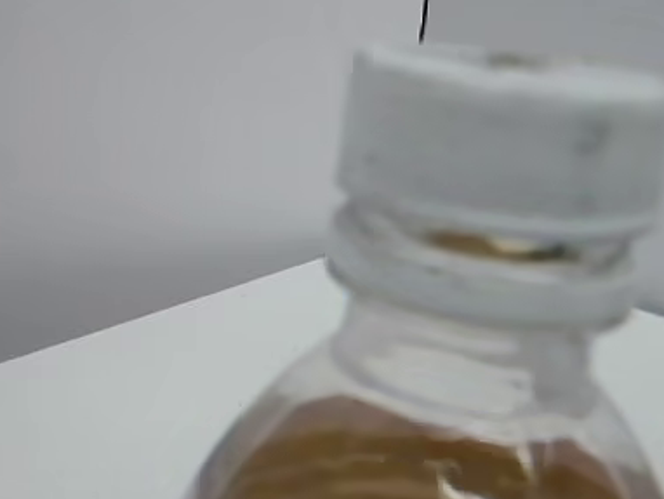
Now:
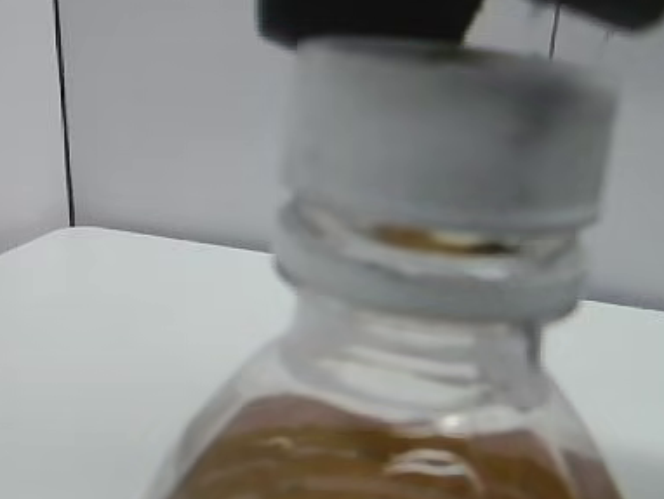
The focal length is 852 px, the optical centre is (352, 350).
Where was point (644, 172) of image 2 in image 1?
out of view
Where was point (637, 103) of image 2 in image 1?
out of view
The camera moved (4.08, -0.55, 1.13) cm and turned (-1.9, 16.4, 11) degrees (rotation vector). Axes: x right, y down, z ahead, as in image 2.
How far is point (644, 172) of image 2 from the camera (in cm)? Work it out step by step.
Same point in image 1: out of view, so can't triangulate
Depth ≈ 62.8 cm
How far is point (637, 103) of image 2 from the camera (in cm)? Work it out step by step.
Same point in image 1: out of view, so can't triangulate
Depth ≈ 61.2 cm
